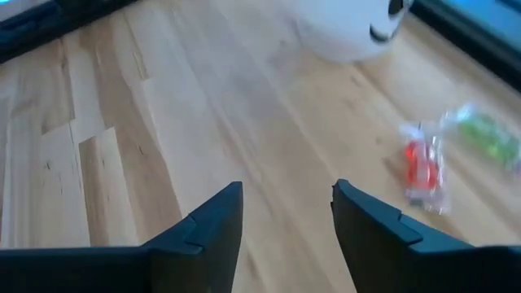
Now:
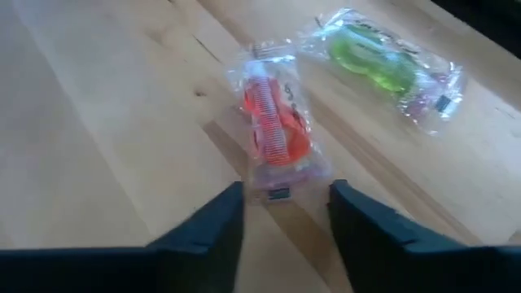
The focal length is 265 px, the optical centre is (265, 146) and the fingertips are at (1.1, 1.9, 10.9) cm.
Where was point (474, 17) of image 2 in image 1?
out of view
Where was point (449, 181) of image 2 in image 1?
out of view
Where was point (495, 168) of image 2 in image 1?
out of view
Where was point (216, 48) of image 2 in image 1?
[389, 117]
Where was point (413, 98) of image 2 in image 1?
[515, 165]
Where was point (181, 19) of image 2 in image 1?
[363, 96]
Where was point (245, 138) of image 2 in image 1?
[404, 170]
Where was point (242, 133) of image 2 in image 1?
[403, 166]
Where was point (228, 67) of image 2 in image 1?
[398, 130]
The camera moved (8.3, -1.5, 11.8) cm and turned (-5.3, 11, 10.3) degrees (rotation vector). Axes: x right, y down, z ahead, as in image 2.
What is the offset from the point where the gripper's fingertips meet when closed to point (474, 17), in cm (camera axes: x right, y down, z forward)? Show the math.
Same point in image 1: out of view, so can't triangulate
Depth ≈ 13.3 cm
Right of the camera ≈ 10.6 cm
Down from the camera ≈ -6.6 cm
Offset = (right, down, depth) - fingertips = (10.6, -6.6, 13.3) - (1.1, 1.9, 10.9) = (9.5, -8.5, 2.4) cm
Between the fingers? no
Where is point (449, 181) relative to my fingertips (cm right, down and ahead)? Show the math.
Same point in image 1: out of view, so can't triangulate
Depth ≈ 10.9 cm
Right of the camera = (x - centre x) × depth / focal length = (449 - 265) × 10.9 / 265 = 7.6 cm
Down from the camera = (y - centre y) × depth / focal length = (181 - 146) × 10.9 / 265 = 1.4 cm
Offset = (right, down, depth) - fingertips = (7.6, 1.4, 10.9) - (1.1, 1.9, 10.9) = (6.5, -0.5, 0.0) cm
Between the fingers? no
